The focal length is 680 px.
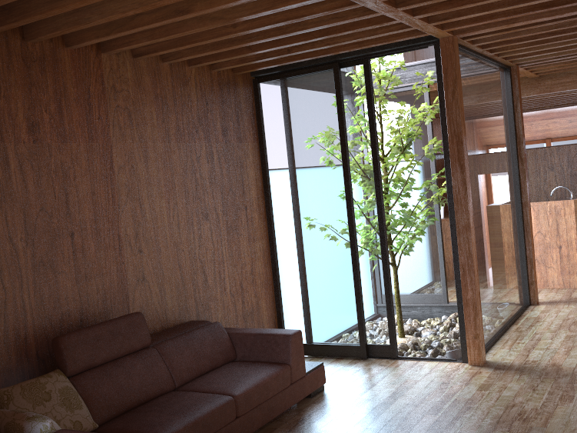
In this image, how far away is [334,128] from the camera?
5.21 meters

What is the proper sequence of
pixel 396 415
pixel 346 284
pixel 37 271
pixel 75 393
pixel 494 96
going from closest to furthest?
pixel 75 393
pixel 37 271
pixel 396 415
pixel 346 284
pixel 494 96

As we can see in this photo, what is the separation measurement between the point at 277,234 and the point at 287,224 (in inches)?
5.1

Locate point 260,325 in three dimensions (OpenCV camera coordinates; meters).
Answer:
(-0.22, 0.86, 5.38)

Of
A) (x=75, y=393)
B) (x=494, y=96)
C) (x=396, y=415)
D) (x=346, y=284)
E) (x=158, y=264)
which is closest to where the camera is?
(x=75, y=393)

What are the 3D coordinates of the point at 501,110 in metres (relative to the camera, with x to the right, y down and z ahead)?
(1.92, -0.96, 6.16)

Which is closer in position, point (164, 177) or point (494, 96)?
point (164, 177)

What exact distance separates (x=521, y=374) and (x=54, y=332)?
116 inches

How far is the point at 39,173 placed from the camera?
3615 millimetres

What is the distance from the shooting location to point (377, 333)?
206 inches

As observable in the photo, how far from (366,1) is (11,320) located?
7.94 ft

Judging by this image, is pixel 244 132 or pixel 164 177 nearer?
pixel 164 177

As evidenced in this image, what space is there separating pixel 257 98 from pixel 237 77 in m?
0.27

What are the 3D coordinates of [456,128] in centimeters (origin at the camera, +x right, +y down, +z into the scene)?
(116, -61, 471)

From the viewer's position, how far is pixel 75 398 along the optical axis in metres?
3.29

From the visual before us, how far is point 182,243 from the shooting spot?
4.61 meters

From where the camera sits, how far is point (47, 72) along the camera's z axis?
370 cm

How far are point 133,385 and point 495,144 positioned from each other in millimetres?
3763

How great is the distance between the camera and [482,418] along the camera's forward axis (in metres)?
3.80

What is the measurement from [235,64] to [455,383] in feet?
8.79

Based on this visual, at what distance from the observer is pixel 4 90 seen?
346 centimetres

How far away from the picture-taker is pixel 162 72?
4.54 meters
